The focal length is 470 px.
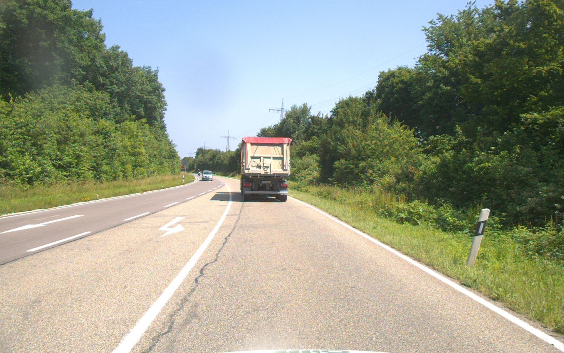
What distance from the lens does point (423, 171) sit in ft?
77.1

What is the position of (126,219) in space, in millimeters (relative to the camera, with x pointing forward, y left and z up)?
(14954, 5055, -1390)

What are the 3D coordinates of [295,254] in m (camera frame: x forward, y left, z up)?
(9.18, -0.17, -1.50)

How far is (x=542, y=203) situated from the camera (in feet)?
43.5

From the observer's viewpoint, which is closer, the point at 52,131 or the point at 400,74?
the point at 52,131

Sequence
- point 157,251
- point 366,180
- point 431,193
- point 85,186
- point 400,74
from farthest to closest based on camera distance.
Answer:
point 400,74
point 366,180
point 85,186
point 431,193
point 157,251

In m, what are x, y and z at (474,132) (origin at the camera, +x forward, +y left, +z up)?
(24.78, -9.84, 2.05)

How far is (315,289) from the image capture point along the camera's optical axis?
6.49 m

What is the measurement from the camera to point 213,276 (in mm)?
7256

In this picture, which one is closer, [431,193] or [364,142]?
[431,193]

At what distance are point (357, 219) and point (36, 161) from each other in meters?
20.6

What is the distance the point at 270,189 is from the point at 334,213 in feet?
27.3

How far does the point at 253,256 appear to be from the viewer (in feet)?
29.4

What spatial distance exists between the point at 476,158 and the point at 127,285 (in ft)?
50.1

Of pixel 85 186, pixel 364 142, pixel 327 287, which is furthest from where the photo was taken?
pixel 364 142

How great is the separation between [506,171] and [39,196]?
20.2 meters

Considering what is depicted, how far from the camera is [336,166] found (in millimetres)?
39472

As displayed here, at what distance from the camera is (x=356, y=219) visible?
15870 millimetres

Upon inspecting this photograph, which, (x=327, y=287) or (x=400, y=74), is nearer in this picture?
(x=327, y=287)

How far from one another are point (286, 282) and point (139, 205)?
15839 millimetres

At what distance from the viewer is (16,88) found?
1583 inches

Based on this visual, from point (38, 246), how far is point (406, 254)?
7.35m

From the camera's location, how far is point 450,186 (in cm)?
2015
